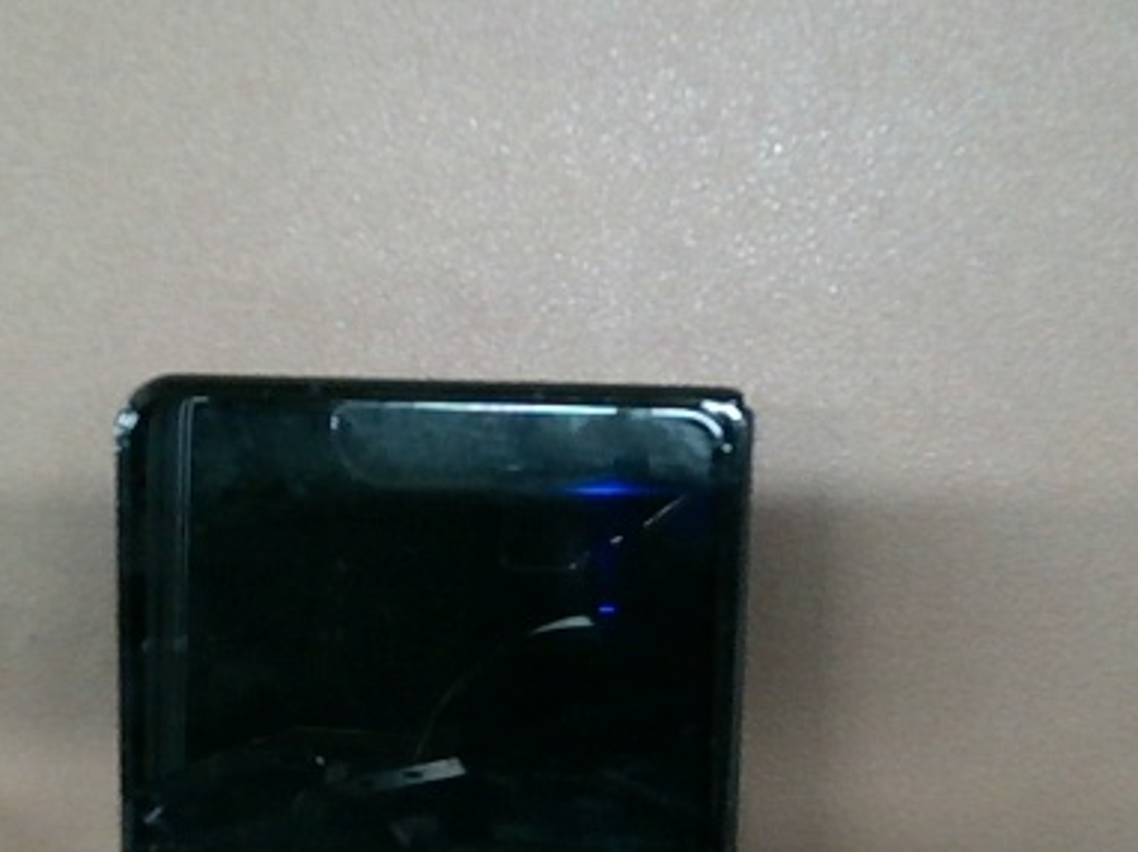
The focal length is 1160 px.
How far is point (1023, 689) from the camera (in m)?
0.135
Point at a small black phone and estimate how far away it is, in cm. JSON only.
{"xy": [433, 618], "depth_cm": 12.6}
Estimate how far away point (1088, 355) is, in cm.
13.0
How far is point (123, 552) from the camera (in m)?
0.129
